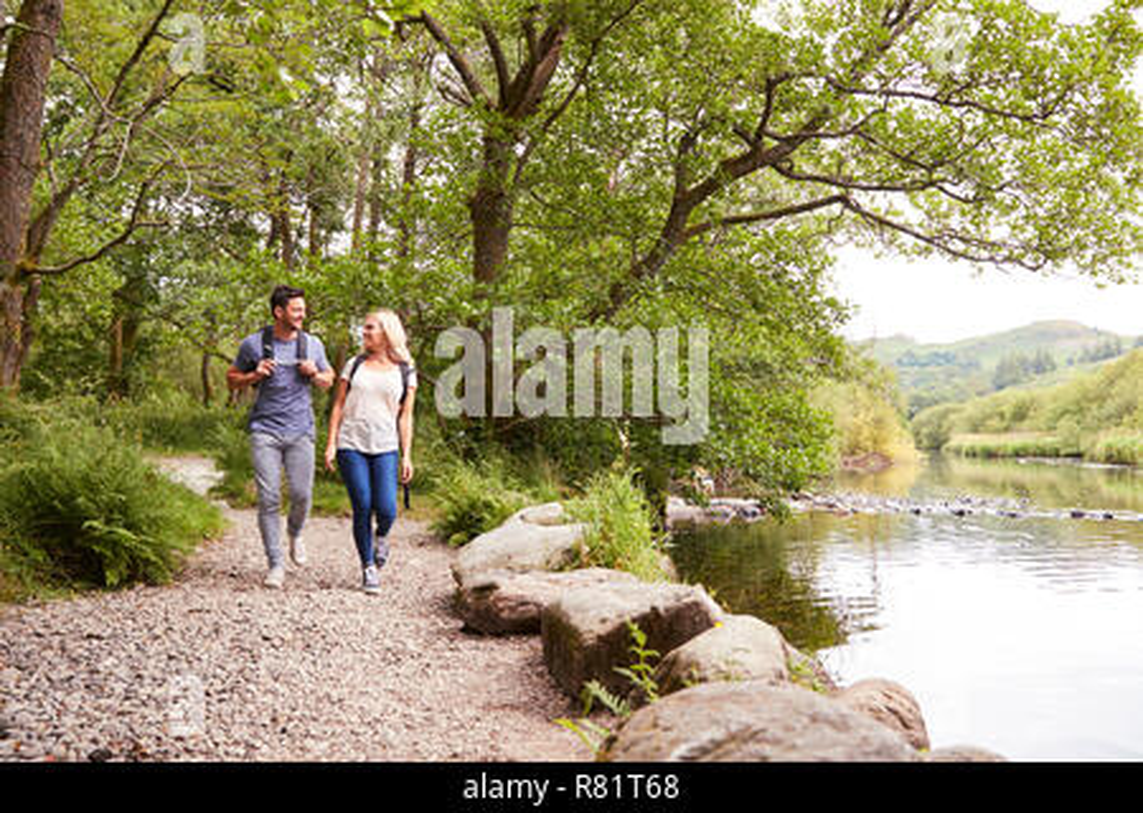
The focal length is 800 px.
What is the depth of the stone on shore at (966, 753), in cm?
280.9
